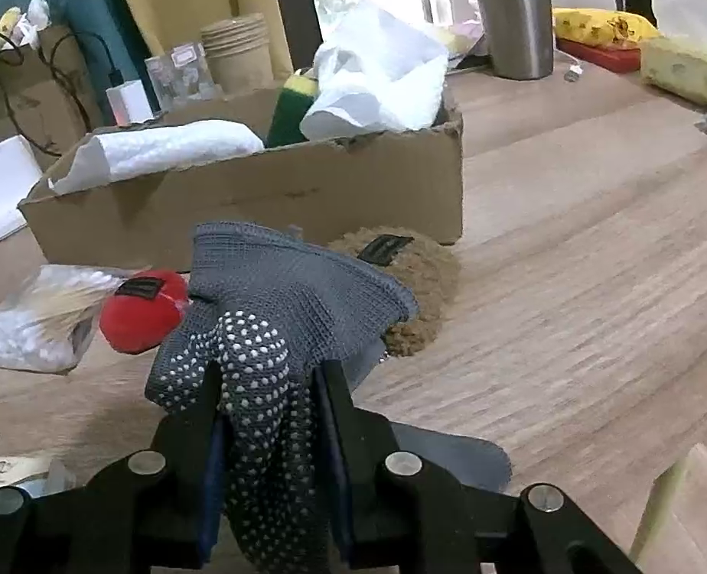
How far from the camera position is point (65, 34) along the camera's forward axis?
0.405 m

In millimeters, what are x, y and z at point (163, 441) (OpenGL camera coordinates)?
(-36, -31, -84)

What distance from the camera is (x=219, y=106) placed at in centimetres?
31.4

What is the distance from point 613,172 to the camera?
27.9 centimetres

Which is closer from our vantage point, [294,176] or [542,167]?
[294,176]

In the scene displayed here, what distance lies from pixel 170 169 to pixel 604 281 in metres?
0.216

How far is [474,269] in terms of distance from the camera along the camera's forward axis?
230mm

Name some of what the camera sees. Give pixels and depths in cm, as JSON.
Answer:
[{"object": "red plush", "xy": [141, 320], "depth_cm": 20.5}, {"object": "box", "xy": [249, 202], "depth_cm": 22.6}, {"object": "glove", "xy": [272, 355], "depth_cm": 10.5}, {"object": "desk", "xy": [585, 301], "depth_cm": 19.9}]

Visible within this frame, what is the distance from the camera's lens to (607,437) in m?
0.147

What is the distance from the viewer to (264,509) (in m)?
0.100

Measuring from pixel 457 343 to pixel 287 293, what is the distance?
3.82 inches

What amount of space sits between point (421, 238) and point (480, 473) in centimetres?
11.1

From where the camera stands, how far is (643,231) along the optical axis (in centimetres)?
22.7

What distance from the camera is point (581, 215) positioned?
0.819 feet

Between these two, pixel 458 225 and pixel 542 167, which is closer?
pixel 458 225

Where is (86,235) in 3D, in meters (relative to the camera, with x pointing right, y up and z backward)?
(-0.154, 0.029, -0.242)

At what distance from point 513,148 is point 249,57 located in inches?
11.69

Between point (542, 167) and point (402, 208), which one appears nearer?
point (402, 208)
